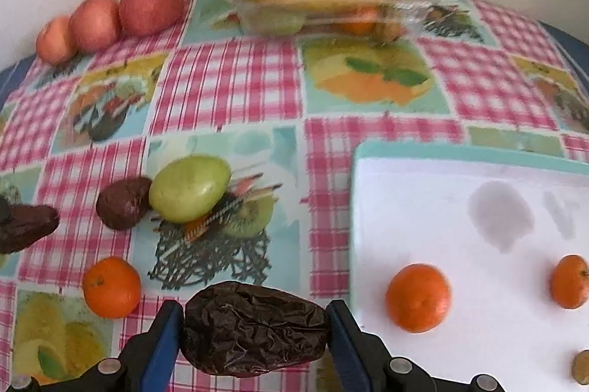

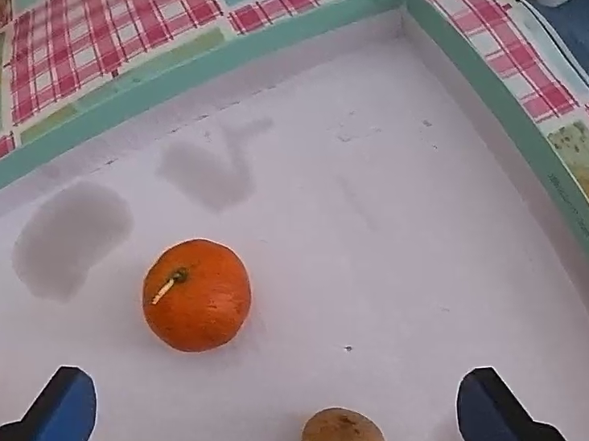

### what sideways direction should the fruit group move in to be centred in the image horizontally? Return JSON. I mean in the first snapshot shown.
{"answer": "left"}

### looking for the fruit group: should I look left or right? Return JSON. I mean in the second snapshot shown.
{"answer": "left"}

